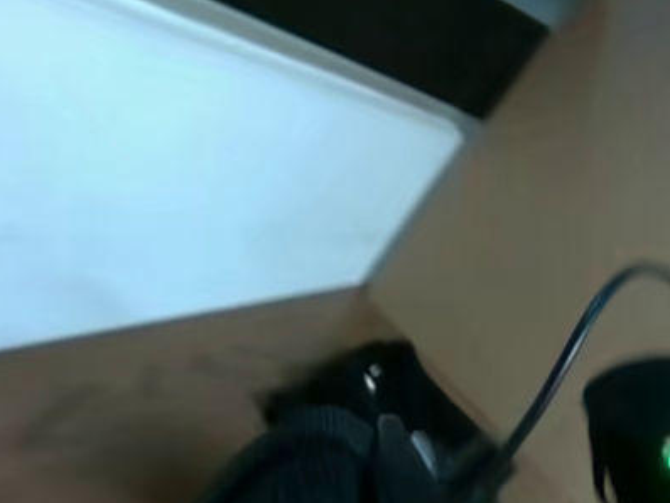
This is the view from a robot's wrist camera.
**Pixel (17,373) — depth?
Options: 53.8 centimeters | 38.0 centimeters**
53.8 centimeters

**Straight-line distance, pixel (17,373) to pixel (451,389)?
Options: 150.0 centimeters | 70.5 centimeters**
70.5 centimeters

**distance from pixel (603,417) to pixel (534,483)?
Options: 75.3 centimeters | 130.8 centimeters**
75.3 centimeters

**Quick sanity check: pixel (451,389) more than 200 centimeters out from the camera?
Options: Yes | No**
No

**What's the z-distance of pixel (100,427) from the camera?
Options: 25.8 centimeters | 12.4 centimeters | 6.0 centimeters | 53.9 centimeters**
53.9 centimeters

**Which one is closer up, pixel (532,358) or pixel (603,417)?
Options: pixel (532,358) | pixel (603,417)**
pixel (603,417)

